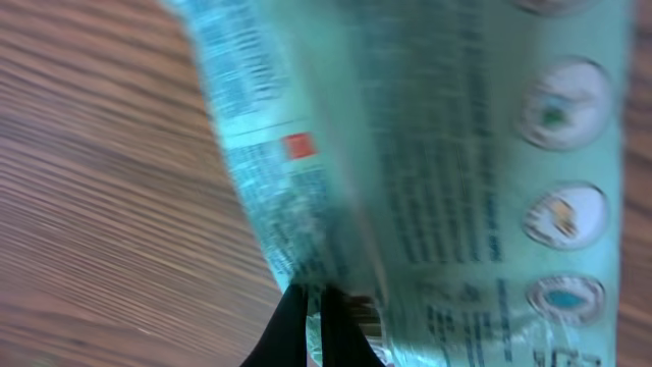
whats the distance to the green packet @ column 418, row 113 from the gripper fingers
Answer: 58 millimeters
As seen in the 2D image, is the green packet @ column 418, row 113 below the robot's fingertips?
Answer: no
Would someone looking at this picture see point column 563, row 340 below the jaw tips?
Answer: yes
